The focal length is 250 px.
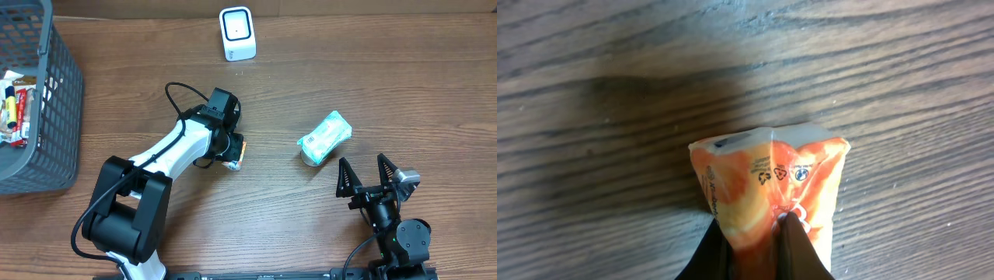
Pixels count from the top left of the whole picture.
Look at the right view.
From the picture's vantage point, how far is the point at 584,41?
0.080m

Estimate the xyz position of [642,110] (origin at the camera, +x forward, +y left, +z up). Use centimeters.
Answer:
(8.9, 3.7, 1.1)

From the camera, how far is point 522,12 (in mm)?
75

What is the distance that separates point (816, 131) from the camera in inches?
3.90

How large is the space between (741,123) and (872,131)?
0.057 metres

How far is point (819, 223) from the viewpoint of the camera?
0.103 meters

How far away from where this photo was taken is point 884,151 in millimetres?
112

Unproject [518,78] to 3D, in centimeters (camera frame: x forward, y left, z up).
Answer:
(7.9, 7.2, 2.0)

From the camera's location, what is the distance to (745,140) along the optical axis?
90 millimetres

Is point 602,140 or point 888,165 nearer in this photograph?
point 602,140

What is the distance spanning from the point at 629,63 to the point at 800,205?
79 millimetres

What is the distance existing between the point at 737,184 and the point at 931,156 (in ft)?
0.320

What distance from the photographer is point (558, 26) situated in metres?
0.077

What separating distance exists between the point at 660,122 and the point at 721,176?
0.101ft

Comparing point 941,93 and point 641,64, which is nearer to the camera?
point 641,64

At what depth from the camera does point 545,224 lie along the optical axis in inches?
3.70
